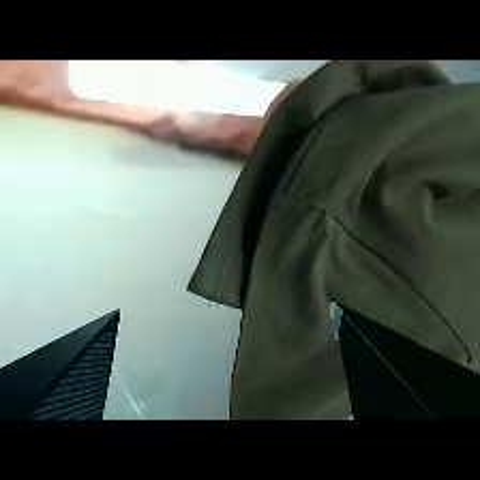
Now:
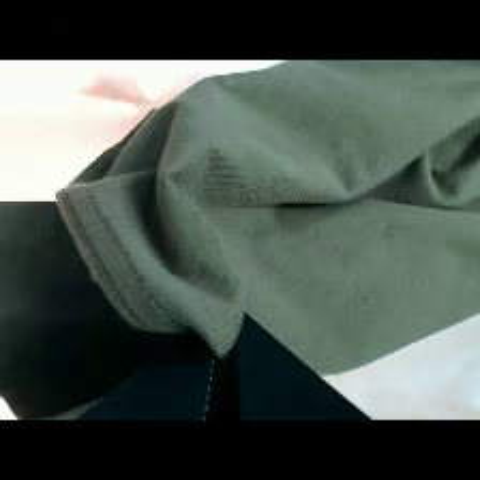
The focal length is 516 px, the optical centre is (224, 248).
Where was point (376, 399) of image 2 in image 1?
out of view
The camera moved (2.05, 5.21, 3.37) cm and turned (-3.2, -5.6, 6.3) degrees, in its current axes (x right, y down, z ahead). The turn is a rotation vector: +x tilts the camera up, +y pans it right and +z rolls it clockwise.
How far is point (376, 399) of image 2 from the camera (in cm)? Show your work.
Same point in image 1: out of view, so can't triangulate
Estimated depth ≈ 29.2 cm
